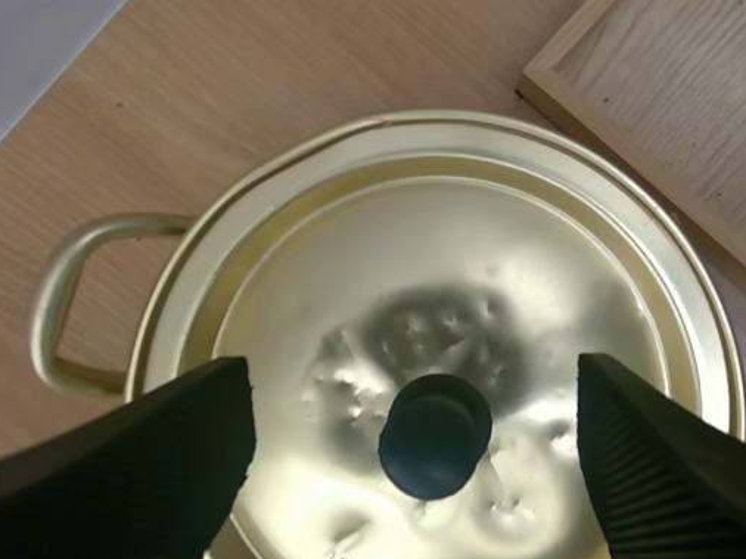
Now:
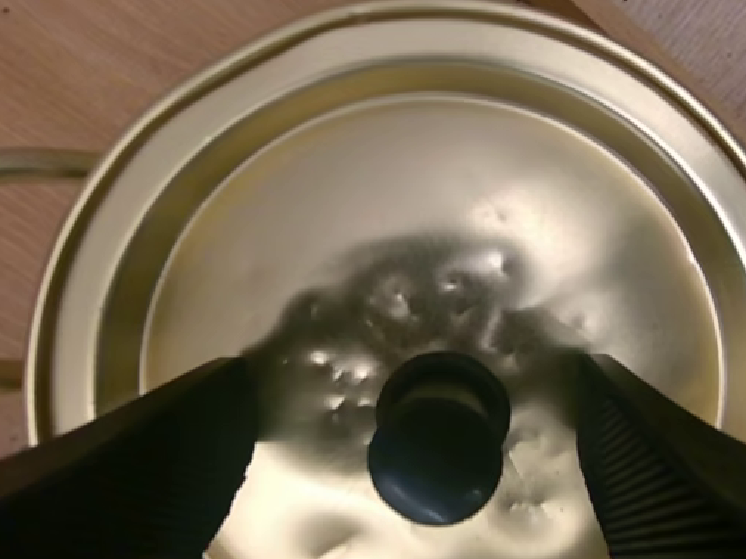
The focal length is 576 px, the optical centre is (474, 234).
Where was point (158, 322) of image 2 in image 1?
[225, 345]
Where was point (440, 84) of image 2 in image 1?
[445, 171]
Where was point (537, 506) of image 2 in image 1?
[514, 507]
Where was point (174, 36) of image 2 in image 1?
[244, 124]
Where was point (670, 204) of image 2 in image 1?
[622, 264]
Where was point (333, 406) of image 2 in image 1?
[354, 415]
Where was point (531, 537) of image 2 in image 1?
[511, 537]
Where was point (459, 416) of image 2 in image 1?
[446, 415]
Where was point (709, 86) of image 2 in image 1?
[677, 170]
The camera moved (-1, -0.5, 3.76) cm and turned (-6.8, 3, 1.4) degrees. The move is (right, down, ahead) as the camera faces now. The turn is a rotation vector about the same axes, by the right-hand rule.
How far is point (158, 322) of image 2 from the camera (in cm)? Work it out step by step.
Match in image 1: (225, 345)
Lens distortion: small
Without the rotation = (225, 345) rotated by (6.8, -3, -1.4) degrees = (195, 284)
Parallax in y = 284 - 322 = -38 px
Pixels from centre = 284 - 234 = 50 px
Depth = (focal length * move down - pixels from centre * move ahead) / parallax = (576 * (-0.5) - 50 * 3.76) / (-38) = (-288 - 188) / (-38) = -476 / (-38) = 12.5 cm
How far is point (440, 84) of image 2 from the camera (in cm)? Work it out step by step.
Match in image 1: (445, 171)
Lens distortion: small
Without the rotation = (445, 171) rotated by (6.8, -3, -1.4) degrees = (411, 101)
Parallax in x = 411 - 440 = -29 px
Pixels from centre = 411 - 474 = -63 px
Depth = (focal length * move right - pixels from centre * move ahead) / parallax = (576 * (-1) - (-63) * 3.76) / (-29) = (-576 - (-236.88)) / (-29) = -339.12 / (-29) = 11.7 cm
